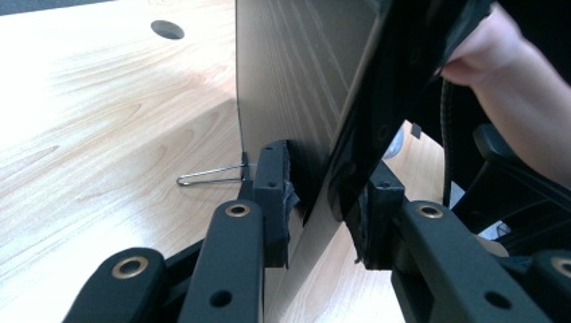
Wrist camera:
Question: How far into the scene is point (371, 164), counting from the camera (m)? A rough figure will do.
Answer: I'd estimate 0.07m.

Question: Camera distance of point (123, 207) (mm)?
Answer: Its depth is about 258mm.

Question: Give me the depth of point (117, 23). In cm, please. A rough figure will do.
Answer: Roughly 41cm.

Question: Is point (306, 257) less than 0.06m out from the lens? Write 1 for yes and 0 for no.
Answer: 0

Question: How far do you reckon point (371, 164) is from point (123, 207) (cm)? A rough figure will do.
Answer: 25cm or so.

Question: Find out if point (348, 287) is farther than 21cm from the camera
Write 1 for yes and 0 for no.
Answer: 1

